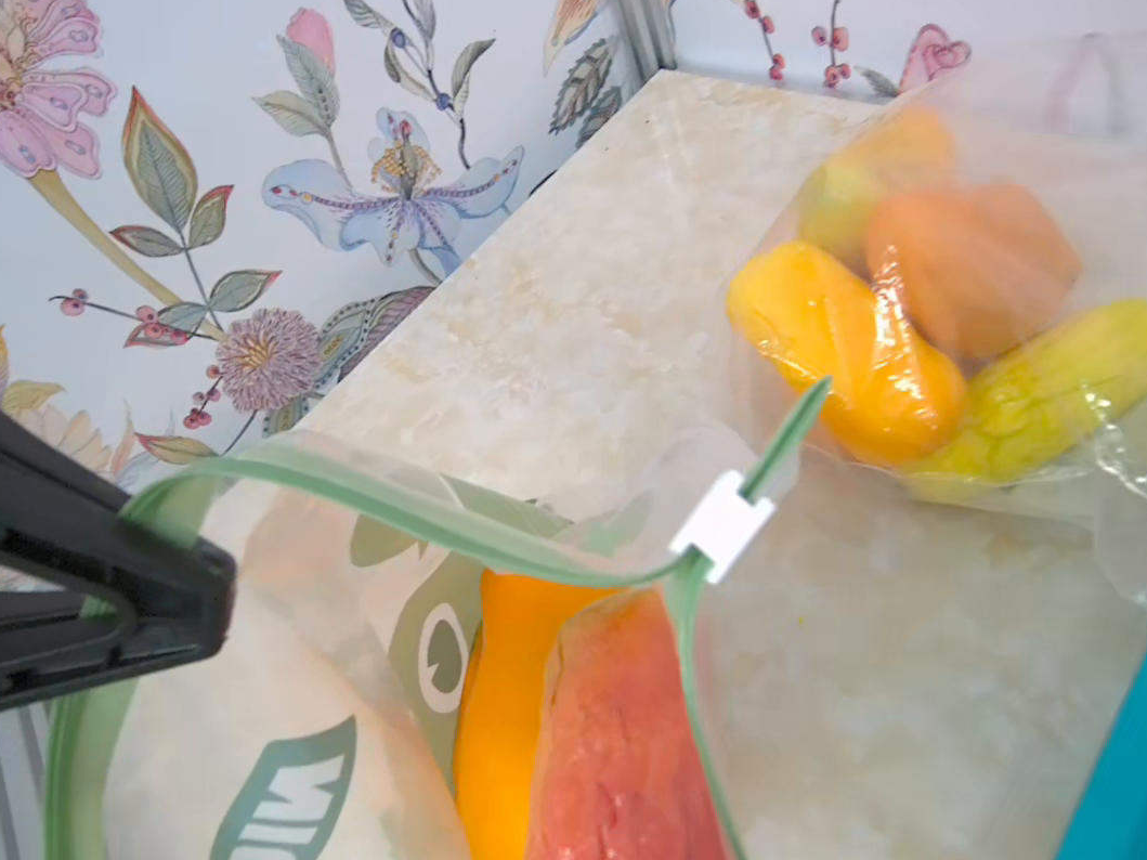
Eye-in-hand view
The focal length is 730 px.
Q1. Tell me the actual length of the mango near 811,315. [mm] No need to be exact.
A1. around 110 millimetres

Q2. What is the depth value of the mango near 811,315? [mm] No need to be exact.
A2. around 294 millimetres

